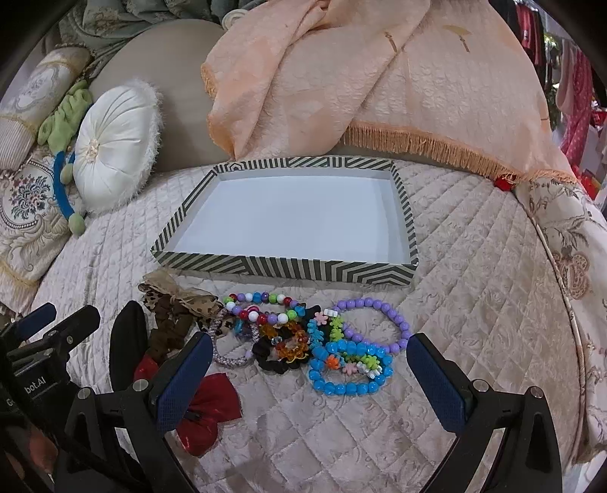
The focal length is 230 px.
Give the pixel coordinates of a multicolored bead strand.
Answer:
(262, 303)

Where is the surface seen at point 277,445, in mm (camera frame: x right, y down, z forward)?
(-22, 142, 149)

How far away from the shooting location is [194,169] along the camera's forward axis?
1.746 feet

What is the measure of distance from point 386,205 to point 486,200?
0.727 feet

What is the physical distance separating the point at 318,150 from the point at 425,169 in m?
0.222

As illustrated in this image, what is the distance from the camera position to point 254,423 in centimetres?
16.2

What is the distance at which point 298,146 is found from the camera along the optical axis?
16.86 inches

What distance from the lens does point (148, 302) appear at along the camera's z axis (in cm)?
25.0

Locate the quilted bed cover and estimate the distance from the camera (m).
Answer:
(474, 266), 0.240 m

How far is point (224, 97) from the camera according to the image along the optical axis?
0.362 meters

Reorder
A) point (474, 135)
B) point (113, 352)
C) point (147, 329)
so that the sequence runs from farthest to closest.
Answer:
point (474, 135), point (147, 329), point (113, 352)

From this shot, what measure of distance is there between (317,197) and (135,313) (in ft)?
0.983

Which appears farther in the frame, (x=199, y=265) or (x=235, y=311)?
(x=199, y=265)

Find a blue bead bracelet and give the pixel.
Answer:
(342, 385)

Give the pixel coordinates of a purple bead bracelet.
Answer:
(379, 322)

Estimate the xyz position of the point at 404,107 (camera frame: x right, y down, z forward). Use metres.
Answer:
(0.182, -0.298, 0.328)

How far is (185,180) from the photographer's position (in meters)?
0.474

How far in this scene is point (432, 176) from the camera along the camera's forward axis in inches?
14.71

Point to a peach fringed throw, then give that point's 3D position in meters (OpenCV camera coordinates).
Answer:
[360,76], at (0.098, -0.340, 0.300)

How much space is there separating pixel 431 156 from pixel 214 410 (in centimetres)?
53.4

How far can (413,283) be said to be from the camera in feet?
0.781

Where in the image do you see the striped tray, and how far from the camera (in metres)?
[281, 267], 0.241 metres

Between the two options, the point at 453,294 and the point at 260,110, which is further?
the point at 260,110
